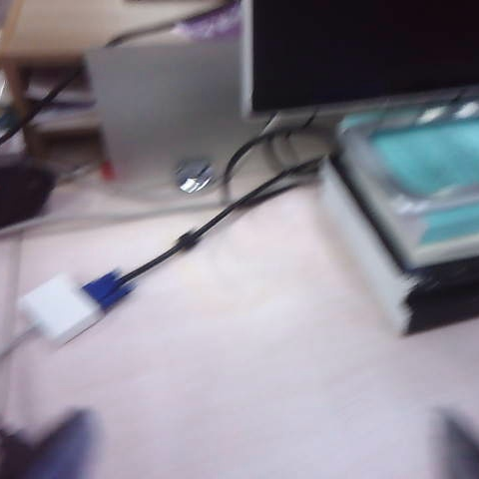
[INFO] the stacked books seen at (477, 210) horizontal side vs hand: Right
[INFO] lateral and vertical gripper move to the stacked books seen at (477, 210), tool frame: Right by 158 millimeters, down by 92 millimeters
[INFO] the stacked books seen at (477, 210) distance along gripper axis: 302 millimeters
